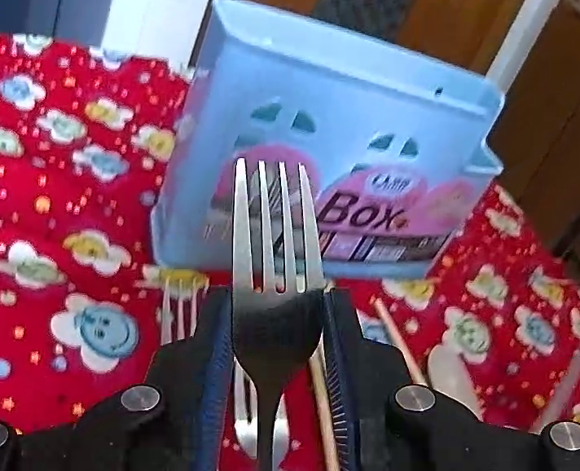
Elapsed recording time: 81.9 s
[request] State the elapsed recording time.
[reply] The elapsed recording time is 81.9 seconds.
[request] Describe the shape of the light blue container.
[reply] It is roughly a rectangular box.
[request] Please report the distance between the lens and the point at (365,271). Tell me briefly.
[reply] The point at (365,271) sits about 31.5 centimetres away.
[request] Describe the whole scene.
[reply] A metal fork is held upright close to the camera, between dark gripper fingers. Behind it, a light blue plastic container with a pink label stands on a red cloth covered in flowers. More cutlery and some thin sticks lie on the cloth.
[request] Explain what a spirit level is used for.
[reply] A spirit level is used to check whether a surface is perfectly horizontal or vertical.
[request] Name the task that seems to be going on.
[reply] Picking up or sorting cutlery
